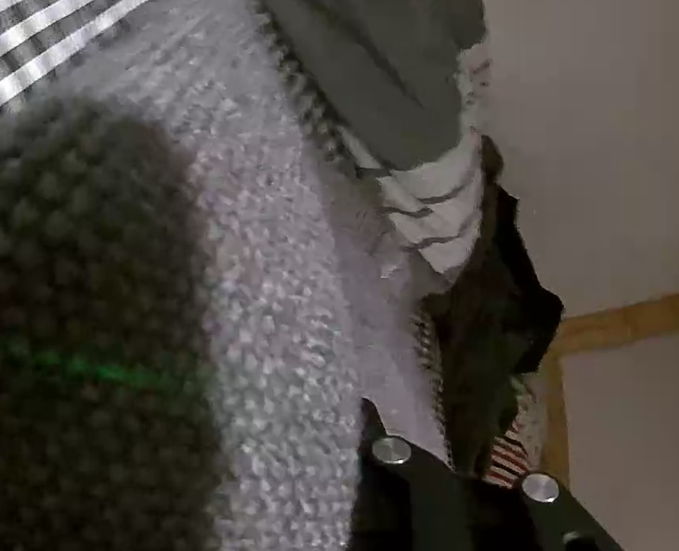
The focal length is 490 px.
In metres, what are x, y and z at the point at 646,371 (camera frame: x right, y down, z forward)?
(1.016, 0.318, 1.363)

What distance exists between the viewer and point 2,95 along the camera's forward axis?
0.128m

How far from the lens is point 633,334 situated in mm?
1460

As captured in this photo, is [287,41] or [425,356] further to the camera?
[425,356]

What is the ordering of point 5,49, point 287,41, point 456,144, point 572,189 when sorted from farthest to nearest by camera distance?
point 572,189, point 456,144, point 287,41, point 5,49

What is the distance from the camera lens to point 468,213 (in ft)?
1.886

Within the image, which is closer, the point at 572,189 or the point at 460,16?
the point at 460,16

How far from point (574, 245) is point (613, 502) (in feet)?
2.502

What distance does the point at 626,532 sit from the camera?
1026 millimetres

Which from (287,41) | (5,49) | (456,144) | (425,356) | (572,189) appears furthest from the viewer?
(572,189)

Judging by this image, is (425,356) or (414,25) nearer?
(414,25)

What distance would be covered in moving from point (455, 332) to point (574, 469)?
0.860 metres

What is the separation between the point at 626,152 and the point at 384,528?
1412mm

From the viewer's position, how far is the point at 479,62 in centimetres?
84.7

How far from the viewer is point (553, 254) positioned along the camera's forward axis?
1.434 meters

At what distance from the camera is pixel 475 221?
1.969ft

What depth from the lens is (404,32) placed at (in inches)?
15.51

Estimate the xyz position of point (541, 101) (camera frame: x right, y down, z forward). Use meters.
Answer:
(0.531, -0.425, 1.131)

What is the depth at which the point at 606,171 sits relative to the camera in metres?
1.223

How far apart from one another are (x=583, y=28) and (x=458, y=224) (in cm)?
82.3

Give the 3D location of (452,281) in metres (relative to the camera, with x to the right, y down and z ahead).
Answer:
(0.146, 0.008, 0.627)

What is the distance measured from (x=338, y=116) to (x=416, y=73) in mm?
84

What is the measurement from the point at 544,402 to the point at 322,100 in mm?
1124
